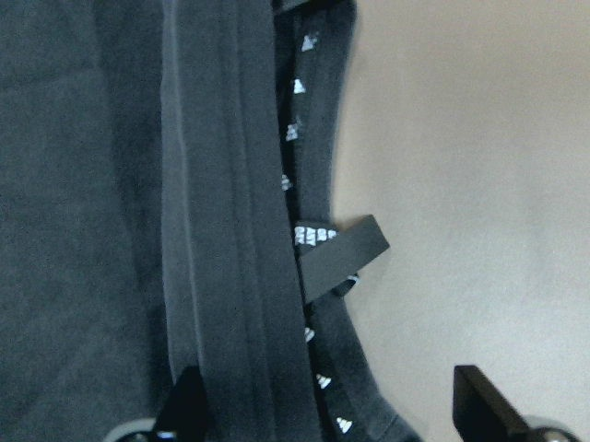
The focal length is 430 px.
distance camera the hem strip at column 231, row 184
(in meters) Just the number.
0.152
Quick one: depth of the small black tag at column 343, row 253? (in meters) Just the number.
0.185
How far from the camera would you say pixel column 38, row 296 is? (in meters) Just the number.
0.168
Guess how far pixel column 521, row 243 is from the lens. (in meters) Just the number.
0.212
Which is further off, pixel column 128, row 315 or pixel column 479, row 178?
pixel column 479, row 178
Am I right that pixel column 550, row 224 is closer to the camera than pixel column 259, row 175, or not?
No
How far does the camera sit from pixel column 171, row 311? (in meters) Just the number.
0.156
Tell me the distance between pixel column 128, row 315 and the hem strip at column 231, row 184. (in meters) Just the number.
0.076
